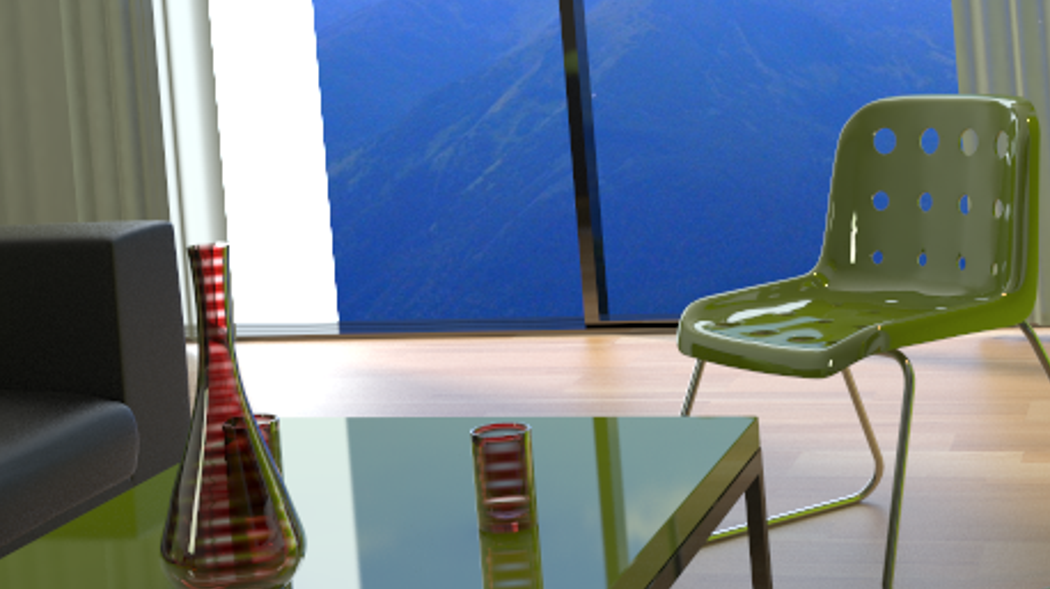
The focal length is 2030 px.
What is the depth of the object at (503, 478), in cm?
251.9
